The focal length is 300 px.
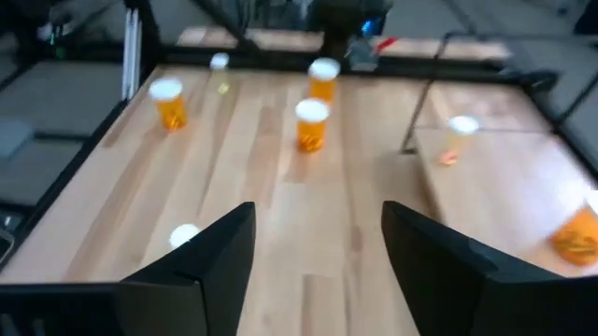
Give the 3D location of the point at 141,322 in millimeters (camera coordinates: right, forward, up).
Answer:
(-20, 39, -20)

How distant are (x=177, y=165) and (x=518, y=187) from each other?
437 mm

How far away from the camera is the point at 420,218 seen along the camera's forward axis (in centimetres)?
8.9

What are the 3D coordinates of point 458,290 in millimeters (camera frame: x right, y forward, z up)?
(35, 65, -27)

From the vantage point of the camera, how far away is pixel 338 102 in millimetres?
545

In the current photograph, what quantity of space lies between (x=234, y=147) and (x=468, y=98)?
439 mm

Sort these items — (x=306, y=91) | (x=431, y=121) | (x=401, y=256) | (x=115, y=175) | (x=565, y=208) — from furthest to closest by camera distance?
(x=306, y=91), (x=431, y=121), (x=115, y=175), (x=565, y=208), (x=401, y=256)

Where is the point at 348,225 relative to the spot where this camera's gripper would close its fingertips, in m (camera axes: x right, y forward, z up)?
(0.051, 0.257, -0.054)

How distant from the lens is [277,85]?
0.579 m

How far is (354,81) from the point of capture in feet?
1.947

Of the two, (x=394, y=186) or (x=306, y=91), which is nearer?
(x=394, y=186)

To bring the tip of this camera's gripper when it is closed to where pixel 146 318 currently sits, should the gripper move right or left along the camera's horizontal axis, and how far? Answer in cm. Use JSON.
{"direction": "left", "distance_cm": 3.1}

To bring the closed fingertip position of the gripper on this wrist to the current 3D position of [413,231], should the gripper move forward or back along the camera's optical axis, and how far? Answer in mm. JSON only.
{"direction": "back", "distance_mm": 26}

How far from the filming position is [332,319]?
292 mm

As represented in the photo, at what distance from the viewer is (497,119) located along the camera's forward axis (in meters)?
0.520

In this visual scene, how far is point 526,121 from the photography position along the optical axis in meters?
0.518

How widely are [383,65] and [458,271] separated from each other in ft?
1.959

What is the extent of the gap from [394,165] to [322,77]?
0.593 ft

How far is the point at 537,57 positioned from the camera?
2.580m

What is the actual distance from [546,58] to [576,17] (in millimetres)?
1133

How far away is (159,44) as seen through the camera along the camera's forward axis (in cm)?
59.0

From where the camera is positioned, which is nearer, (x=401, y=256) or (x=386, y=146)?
(x=401, y=256)

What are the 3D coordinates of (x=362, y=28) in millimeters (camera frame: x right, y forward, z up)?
(118, 551, 250)

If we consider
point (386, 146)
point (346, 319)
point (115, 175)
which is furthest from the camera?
point (386, 146)

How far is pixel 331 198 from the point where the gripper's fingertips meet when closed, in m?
0.288
